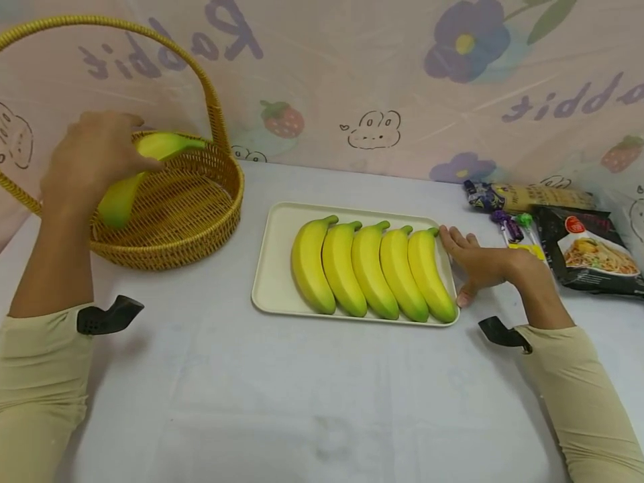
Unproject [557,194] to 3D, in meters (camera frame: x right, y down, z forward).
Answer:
(0.454, -0.100, 0.595)

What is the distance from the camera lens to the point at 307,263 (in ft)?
1.453

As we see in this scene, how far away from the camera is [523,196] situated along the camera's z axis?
58.3 cm

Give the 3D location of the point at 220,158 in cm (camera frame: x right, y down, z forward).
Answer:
(-16.5, -15.1, 51.5)

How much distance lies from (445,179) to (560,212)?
20.6 centimetres

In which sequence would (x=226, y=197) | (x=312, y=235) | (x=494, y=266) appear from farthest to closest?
(x=226, y=197), (x=312, y=235), (x=494, y=266)

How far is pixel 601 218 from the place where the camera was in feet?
1.854

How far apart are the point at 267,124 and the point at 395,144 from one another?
22.6 cm

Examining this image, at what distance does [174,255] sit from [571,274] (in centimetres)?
59.6

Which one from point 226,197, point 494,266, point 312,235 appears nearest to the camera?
point 494,266

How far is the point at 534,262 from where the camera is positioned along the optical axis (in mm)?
374

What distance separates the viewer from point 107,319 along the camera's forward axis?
297mm

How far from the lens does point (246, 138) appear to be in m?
0.560

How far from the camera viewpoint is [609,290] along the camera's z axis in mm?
494

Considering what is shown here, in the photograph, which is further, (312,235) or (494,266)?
(312,235)

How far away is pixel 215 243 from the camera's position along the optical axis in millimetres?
457

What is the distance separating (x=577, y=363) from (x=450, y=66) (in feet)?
1.431

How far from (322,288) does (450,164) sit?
1.229 feet

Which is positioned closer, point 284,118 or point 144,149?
point 144,149

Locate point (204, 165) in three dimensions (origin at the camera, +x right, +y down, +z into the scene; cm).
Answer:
(-20.7, -14.9, 55.7)

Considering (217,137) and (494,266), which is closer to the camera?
(494,266)

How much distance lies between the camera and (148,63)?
1.393 ft

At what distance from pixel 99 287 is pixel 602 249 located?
2.520 feet
